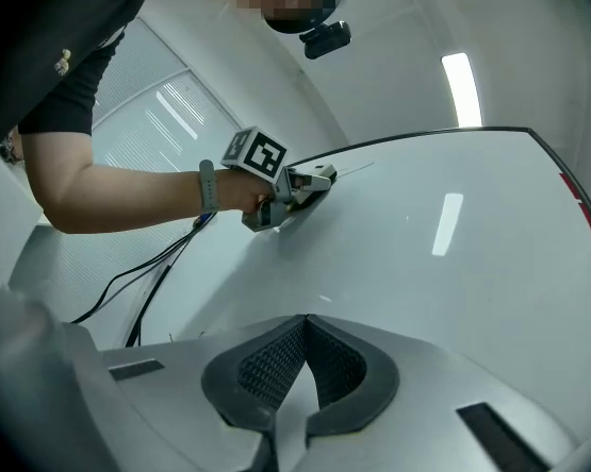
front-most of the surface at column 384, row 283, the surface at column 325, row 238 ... the surface at column 384, row 283
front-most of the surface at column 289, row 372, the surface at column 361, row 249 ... the surface at column 289, row 372
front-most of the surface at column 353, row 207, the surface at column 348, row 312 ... the surface at column 348, row 312
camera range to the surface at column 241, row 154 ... 20.8 centimeters
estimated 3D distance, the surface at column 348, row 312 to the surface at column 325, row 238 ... 11.5 centimeters
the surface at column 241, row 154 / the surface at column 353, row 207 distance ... 18.6 centimeters
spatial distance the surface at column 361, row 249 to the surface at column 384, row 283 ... 5.5 centimeters
